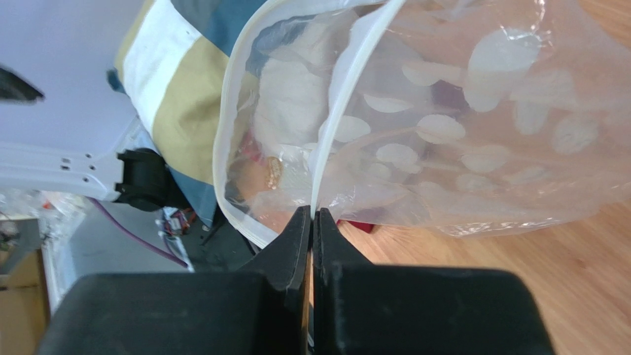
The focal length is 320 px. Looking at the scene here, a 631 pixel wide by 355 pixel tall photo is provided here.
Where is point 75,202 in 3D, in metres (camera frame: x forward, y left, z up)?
(0.816, 0.611, -0.067)

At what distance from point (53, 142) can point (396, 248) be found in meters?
0.79

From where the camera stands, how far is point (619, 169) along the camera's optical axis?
281mm

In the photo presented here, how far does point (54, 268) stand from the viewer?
85.5 centimetres

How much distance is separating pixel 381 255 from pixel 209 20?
38.9cm

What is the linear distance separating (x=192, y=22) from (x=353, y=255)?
18.38 inches

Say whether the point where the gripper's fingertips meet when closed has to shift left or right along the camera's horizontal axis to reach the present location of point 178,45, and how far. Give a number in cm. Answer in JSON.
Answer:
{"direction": "left", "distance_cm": 19.1}

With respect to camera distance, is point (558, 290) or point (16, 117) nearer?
point (558, 290)

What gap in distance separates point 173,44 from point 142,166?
7.37 inches

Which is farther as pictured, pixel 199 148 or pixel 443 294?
pixel 199 148

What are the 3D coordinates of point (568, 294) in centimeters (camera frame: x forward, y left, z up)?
(29.1, -23.8, -10.9)

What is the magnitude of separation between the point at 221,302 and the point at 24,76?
31.82 inches

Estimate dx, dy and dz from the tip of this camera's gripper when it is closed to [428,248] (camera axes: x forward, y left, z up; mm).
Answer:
(214, -135, -65)

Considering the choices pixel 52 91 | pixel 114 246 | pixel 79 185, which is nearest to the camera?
pixel 79 185

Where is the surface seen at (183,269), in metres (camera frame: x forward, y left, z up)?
(0.569, 0.231, -0.168)

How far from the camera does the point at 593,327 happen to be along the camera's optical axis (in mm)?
278

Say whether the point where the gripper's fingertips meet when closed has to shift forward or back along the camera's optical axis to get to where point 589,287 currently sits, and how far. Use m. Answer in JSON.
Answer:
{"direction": "forward", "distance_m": 0.135}

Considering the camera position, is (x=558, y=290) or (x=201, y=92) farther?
(x=201, y=92)

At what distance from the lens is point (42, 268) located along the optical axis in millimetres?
900

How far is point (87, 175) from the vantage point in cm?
43.2

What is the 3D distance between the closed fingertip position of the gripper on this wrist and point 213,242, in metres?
0.44

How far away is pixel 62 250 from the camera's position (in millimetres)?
849

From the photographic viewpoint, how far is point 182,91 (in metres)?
0.46

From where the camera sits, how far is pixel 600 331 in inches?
10.85

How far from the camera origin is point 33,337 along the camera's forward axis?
41.88 inches

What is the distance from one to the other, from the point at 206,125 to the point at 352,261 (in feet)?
1.44

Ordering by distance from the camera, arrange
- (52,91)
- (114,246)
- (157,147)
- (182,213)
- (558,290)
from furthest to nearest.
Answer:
(114,246), (52,91), (182,213), (157,147), (558,290)
